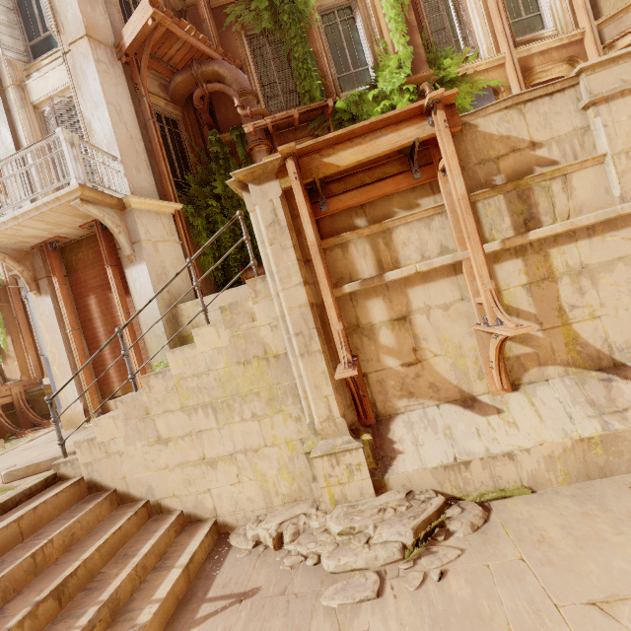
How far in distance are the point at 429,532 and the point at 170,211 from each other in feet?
26.0

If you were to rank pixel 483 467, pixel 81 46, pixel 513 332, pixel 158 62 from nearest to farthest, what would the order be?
pixel 513 332
pixel 483 467
pixel 81 46
pixel 158 62

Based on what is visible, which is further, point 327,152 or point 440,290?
point 440,290

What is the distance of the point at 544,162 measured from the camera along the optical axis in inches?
153

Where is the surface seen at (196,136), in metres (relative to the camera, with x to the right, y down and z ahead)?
(-3.52, -5.30, 9.34)

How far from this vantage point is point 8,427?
9.88 meters

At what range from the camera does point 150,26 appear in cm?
682

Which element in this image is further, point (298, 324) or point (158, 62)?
point (158, 62)

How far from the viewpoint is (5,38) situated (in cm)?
762

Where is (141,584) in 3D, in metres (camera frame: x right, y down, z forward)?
(-1.96, 3.03, 3.56)

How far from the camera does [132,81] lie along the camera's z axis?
25.7 feet

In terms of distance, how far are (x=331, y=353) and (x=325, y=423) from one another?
2.86 feet

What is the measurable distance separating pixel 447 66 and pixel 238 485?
37.3 ft

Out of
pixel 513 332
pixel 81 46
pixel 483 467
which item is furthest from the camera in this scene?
pixel 81 46

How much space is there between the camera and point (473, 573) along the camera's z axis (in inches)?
112

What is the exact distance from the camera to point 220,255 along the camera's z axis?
8.41 metres

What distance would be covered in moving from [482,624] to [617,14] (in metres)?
13.5

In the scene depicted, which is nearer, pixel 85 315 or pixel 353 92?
pixel 85 315

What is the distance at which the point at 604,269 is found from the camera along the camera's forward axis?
3812 mm

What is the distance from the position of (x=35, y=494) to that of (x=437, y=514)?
538 cm

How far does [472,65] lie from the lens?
28.7 feet

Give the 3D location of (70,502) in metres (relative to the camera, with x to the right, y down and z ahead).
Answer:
(-3.46, 2.63, 4.45)

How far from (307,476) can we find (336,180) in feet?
13.1
